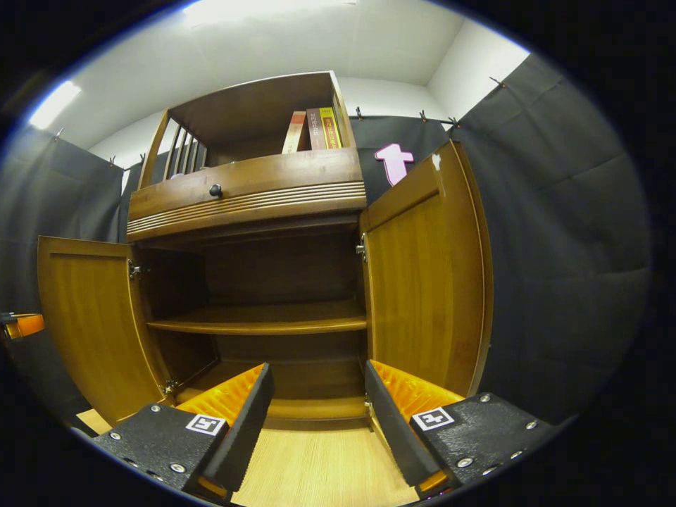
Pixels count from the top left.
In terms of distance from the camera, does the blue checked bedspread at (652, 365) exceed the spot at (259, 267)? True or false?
no blue checked bedspread visible
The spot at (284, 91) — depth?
61.4 centimetres
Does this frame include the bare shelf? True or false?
true
